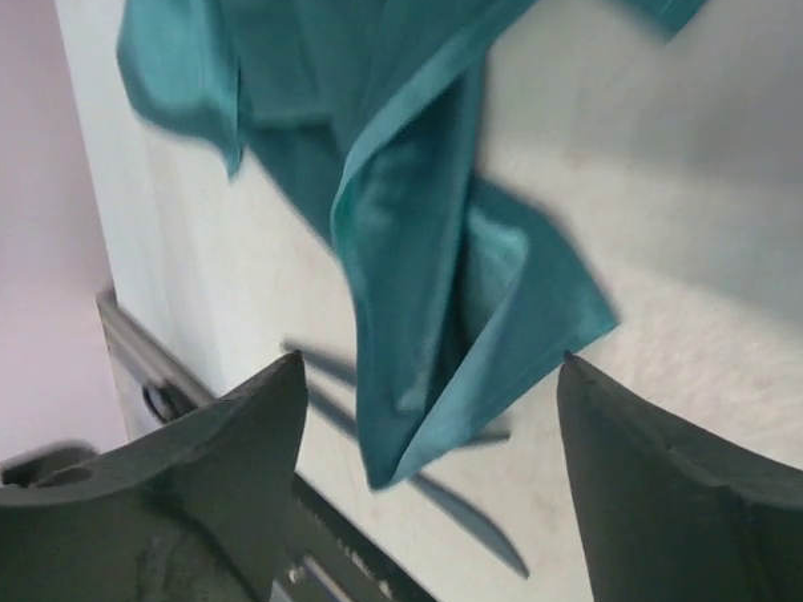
left or right for the cloth @ (321, 73)
left
Is the gripper going to be short of the cloth @ (321, 73) even after moving 200 mm in the direction it points?
no
